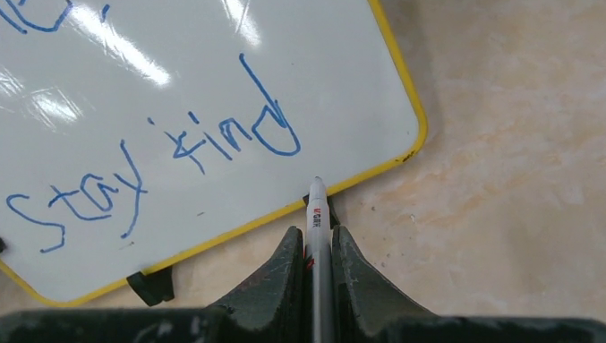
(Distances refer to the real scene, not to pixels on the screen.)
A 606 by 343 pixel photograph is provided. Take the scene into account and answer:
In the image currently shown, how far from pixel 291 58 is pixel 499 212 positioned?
171 millimetres

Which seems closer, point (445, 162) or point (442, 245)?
point (442, 245)

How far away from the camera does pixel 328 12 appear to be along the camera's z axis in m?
0.223

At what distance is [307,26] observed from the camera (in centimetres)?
22.8

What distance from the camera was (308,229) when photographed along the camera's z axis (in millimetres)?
146

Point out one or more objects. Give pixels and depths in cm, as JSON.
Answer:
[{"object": "marker", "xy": [316, 205], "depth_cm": 16.8}]

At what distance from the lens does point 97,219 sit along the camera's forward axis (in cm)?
30.0

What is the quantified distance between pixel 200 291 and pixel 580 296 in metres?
0.271

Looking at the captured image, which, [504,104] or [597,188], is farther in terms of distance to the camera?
[504,104]

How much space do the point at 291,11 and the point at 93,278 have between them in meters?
0.264

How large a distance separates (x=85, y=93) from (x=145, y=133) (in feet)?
0.140

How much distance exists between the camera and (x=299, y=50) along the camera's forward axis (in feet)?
0.768

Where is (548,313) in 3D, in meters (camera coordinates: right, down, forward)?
(0.148, 0.086, 0.219)

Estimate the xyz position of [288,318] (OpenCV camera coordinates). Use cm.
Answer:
(-0.3, 3.1, 8.1)

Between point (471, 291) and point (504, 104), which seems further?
point (504, 104)

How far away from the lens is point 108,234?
0.305m

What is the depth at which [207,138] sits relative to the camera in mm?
264

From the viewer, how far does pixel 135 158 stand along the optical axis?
0.275 m
